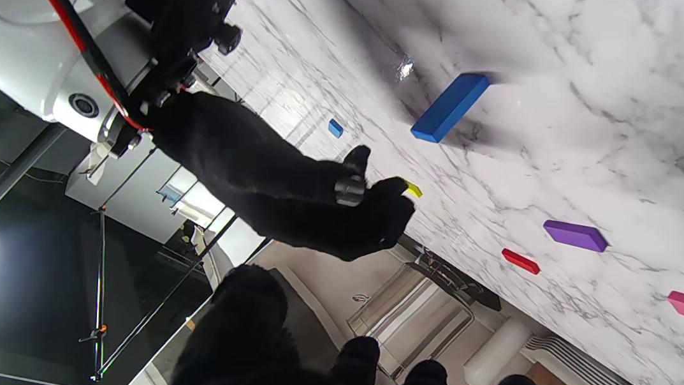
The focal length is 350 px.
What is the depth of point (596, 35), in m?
0.122
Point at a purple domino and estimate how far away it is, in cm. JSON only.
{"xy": [575, 235], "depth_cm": 24.5}
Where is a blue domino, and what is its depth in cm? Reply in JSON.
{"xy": [465, 89], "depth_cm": 18.4}
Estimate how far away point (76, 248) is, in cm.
365.7
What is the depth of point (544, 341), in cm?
67.4
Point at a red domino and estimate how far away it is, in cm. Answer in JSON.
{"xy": [519, 260], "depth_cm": 39.6}
